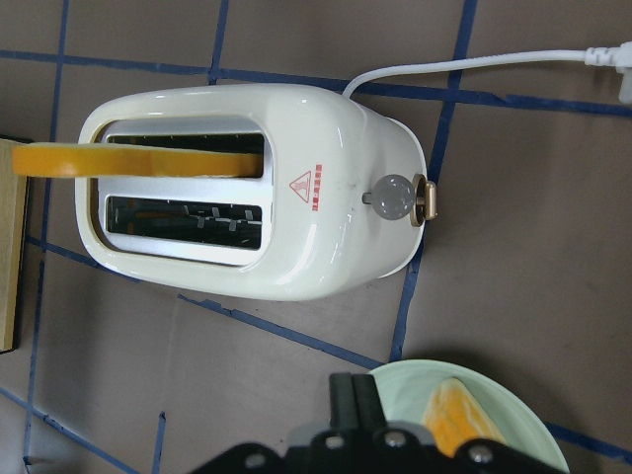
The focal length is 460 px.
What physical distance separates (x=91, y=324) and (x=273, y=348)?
0.869 feet

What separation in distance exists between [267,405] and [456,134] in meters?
0.32

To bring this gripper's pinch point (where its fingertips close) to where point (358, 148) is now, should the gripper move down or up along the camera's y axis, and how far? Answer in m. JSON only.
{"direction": "up", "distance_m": 0.107}

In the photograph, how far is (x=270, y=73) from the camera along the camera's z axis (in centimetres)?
43.8

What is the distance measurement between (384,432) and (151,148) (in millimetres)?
178

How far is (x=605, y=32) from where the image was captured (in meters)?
0.32

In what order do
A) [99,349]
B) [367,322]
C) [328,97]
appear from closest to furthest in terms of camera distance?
[328,97] → [367,322] → [99,349]

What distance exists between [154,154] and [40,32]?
499 millimetres

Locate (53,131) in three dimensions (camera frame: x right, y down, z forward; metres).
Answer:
(-0.343, -0.130, 0.581)

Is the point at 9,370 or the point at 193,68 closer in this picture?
the point at 193,68

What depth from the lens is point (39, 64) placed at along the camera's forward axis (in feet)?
1.92

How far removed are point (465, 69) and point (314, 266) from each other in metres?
0.22

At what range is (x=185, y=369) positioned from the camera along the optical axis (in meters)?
0.51

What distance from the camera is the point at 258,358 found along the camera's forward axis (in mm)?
463

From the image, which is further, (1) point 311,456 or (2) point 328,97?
(2) point 328,97

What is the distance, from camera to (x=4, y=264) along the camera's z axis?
607 millimetres

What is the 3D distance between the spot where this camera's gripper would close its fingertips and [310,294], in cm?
10.4

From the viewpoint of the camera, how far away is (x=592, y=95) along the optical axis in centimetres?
32.4

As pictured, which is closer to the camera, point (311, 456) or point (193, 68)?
point (311, 456)

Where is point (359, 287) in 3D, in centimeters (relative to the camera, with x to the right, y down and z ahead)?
(3.4, 4.9, 41.0)

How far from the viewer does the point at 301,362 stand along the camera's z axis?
0.44 m

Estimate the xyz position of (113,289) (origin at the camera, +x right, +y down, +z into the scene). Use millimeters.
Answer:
(-251, 67, 548)

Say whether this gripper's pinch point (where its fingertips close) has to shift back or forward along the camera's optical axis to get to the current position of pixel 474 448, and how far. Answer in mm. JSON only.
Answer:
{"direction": "back", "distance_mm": 54}

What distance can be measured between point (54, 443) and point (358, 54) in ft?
2.06

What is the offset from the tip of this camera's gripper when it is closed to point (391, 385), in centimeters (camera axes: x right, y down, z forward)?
(4.8, 6.9, 22.7)

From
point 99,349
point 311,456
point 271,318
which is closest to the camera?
point 311,456

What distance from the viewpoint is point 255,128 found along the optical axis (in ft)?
0.86
